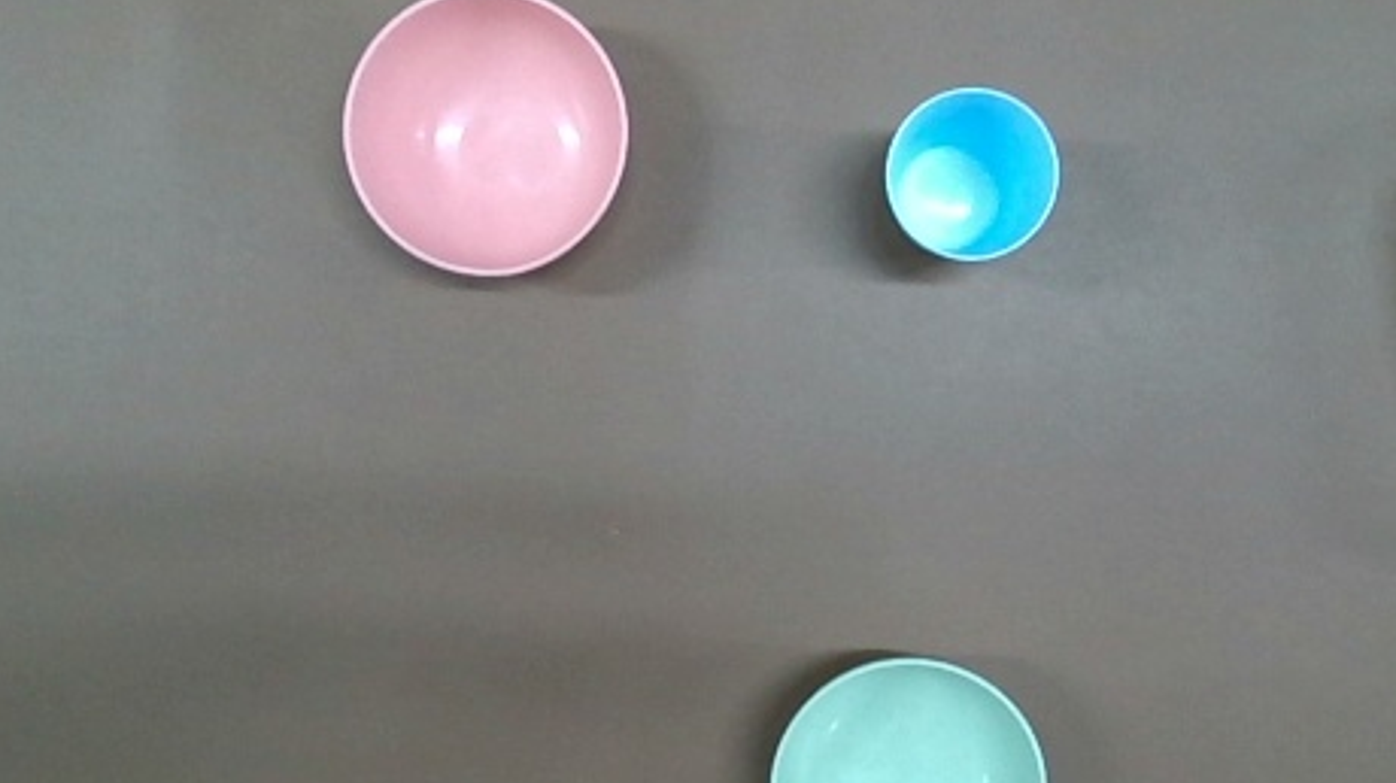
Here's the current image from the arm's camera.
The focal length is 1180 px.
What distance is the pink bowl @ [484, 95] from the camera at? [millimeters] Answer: 589 millimeters.
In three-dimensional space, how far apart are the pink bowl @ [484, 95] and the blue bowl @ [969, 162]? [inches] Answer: 9.7 inches.
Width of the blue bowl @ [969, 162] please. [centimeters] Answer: 8.5 centimeters.
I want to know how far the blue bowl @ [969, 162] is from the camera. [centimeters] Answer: 59.2 centimeters.
